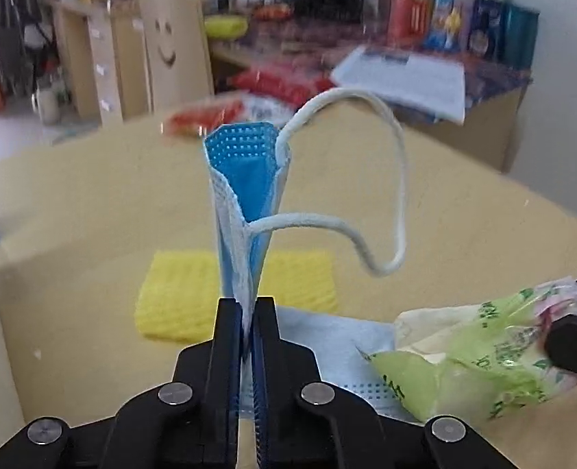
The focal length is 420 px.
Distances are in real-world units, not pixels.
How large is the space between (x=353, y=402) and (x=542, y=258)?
0.28 m

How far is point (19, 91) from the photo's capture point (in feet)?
8.38

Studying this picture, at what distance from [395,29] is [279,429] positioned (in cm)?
101.4

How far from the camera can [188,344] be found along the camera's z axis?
223mm

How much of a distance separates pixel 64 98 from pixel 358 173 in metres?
2.50

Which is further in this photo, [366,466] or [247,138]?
[247,138]

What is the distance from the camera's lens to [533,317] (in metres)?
0.12

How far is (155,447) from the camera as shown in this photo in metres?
0.07

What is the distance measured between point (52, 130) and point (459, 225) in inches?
95.58

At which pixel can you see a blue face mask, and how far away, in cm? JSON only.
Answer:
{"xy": [244, 204], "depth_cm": 11.6}

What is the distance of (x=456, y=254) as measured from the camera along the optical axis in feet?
0.97

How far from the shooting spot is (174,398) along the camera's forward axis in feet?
0.27

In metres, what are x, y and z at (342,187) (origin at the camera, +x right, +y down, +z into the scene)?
(0.047, -0.040, 0.360)

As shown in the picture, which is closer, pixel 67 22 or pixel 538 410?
pixel 538 410

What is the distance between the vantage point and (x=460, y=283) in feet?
0.89

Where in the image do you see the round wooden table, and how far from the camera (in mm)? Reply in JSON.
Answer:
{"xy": [481, 218], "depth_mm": 335}

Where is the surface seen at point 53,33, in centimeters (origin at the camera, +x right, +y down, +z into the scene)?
(-154.3, -132.4, 224.8)

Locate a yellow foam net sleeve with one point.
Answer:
[173, 300]

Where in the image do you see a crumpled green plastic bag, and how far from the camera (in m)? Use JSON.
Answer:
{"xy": [474, 355], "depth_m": 0.120}

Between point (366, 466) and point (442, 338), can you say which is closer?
point (366, 466)

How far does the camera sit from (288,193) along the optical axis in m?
0.35
